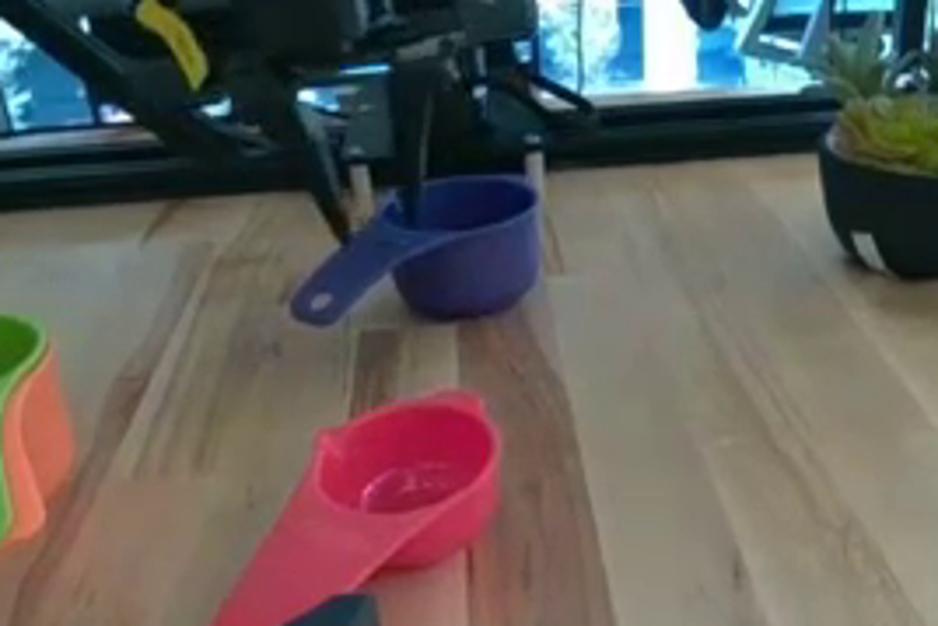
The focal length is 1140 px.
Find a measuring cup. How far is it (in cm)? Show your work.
Location: (460, 260)
Edges: (332, 252), (538, 245)
Apparent size = sqrt((538 - 332)^2 + (252 - 245)^2) = 206 px
Real size ≈ 9.3 cm
Depth = focal length * real size / apparent size = 1140 * 9.3 / 206 = 51.5 cm
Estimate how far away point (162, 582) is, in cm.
36.3
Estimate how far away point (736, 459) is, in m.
0.415
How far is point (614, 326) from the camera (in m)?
0.519
